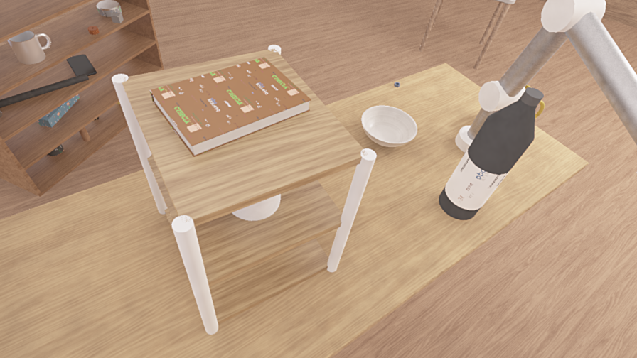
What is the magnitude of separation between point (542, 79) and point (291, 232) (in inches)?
101.16

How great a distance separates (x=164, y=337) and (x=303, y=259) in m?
0.261

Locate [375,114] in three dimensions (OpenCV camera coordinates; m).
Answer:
(0.150, -0.171, 0.973)

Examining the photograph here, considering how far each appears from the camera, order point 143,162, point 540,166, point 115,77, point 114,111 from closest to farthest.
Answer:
point 115,77, point 143,162, point 540,166, point 114,111

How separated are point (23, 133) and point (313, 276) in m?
1.376

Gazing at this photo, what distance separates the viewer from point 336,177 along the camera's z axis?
845mm

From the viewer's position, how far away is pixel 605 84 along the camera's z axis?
25.16 inches

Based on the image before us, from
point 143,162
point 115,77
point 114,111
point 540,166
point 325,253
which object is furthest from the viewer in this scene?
point 114,111

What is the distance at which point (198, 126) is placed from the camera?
431 mm

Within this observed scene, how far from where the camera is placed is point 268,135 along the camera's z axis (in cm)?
46.3

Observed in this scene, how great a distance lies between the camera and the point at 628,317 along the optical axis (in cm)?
138.2

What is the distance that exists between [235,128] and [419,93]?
809 millimetres

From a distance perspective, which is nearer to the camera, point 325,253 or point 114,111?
point 325,253

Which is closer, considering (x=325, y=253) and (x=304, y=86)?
(x=304, y=86)

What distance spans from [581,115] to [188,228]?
8.489ft

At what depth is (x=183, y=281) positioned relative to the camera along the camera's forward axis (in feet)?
2.108

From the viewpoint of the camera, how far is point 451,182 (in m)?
0.783

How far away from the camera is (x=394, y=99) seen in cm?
107.2

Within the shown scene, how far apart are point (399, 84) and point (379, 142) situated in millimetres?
311

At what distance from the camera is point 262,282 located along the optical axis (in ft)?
2.120

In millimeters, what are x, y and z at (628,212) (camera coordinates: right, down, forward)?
(1479, 161, 1742)

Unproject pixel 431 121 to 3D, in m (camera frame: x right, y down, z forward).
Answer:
(0.318, -0.161, 1.026)
